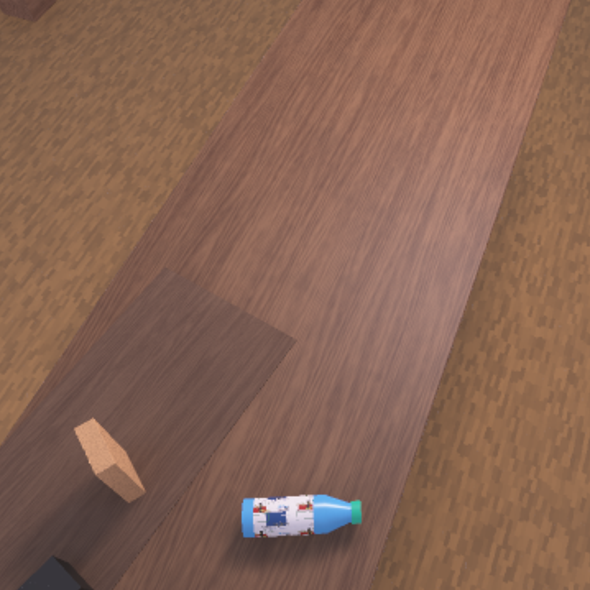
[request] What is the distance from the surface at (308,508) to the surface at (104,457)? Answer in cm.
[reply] 27 cm
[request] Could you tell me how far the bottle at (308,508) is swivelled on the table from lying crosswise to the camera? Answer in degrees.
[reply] 1 degree
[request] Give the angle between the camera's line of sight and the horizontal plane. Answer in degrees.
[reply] 57 degrees
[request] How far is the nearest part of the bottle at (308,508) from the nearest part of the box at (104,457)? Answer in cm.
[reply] 15 cm
